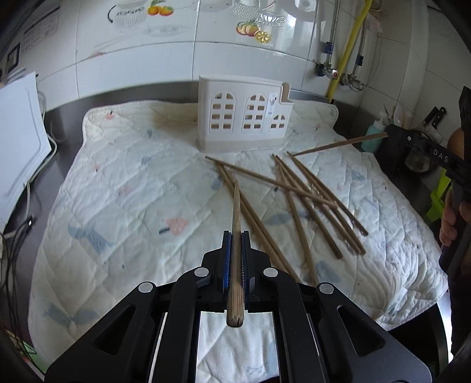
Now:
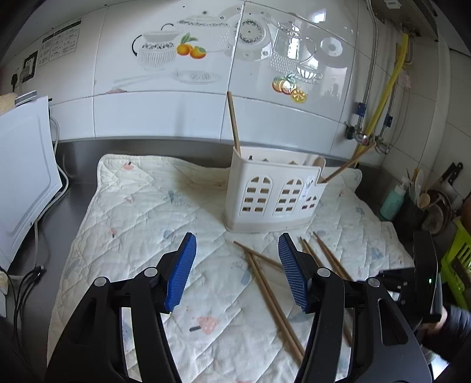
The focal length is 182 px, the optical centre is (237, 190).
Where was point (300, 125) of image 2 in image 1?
[268, 62]
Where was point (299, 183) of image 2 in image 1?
[262, 99]
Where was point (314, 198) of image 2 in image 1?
[282, 117]
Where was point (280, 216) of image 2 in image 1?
[249, 133]
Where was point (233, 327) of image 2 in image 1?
[202, 227]
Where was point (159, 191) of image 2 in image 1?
[139, 131]
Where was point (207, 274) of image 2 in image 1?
[178, 184]
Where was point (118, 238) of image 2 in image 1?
[100, 171]
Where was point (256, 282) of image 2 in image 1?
[227, 188]
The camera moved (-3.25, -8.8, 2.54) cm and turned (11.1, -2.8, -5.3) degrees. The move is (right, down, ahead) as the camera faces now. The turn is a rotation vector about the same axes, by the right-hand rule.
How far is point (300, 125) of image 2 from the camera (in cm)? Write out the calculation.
In image 1: (268, 62)
Lens distortion: too large to triangulate
Depth by eye ≈ 43.6 cm
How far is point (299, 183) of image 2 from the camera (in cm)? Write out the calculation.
In image 1: (262, 99)
Lens distortion: too large to triangulate
Depth by eye ≈ 29.8 cm
